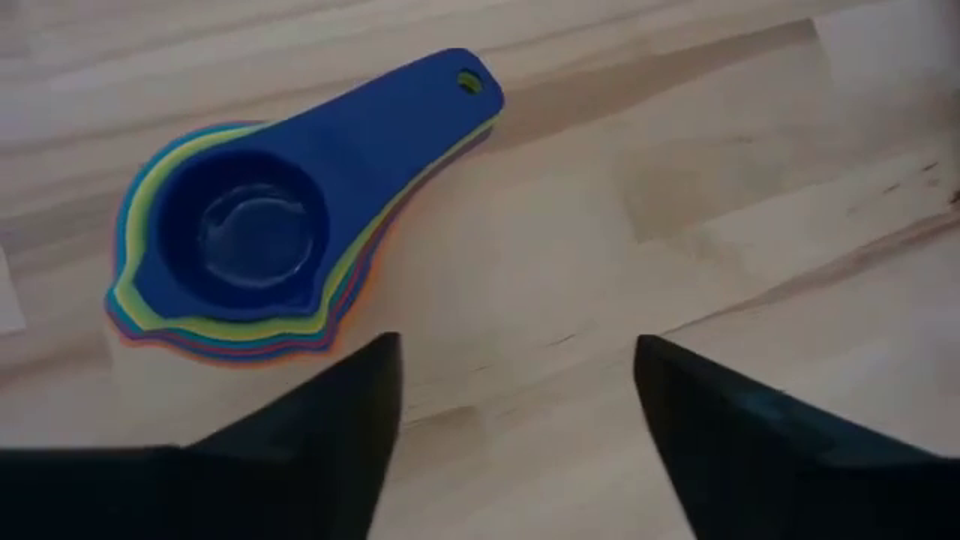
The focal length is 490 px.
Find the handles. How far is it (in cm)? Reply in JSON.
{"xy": [428, 104], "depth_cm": 16.9}
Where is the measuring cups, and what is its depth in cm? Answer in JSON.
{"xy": [246, 246], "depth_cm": 15.8}
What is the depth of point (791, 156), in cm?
27.2
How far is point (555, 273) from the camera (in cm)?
24.0
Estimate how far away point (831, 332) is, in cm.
26.8
